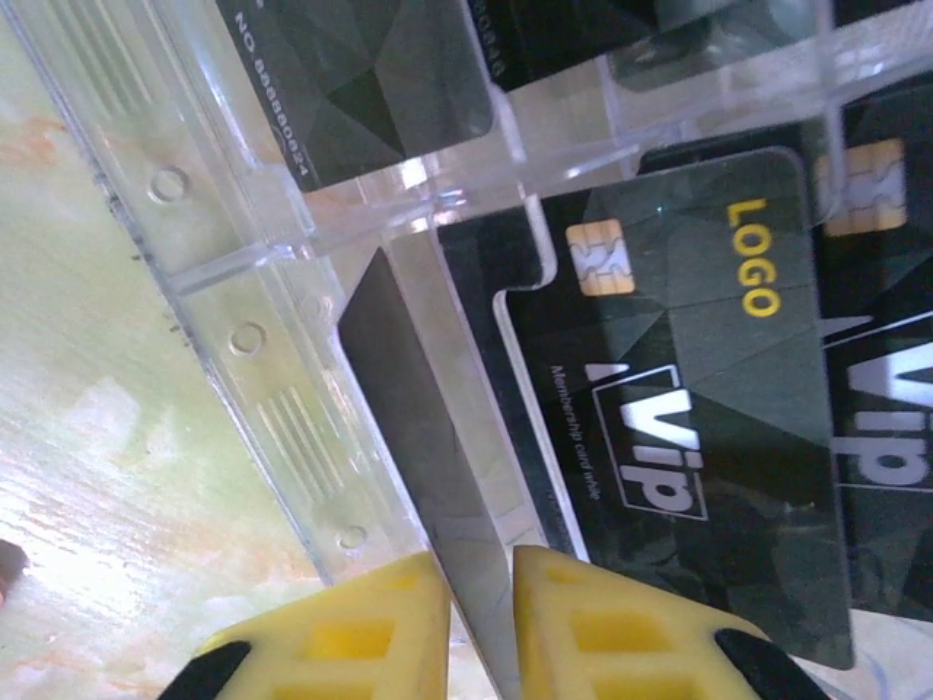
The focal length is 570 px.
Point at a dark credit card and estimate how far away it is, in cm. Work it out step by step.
Location: (672, 358)
Edges: (550, 436), (826, 406)
Span in pixels = sqrt((826 - 550)^2 + (436 - 406)^2) = 278 px
Actual span ≈ 4.1 cm
Distance from the camera = focal length * actual span / span in pixels = 570 * 4.1 / 278 = 8.4 cm
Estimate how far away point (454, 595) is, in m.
0.080
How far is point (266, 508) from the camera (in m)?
0.145
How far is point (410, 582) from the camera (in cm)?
7.8
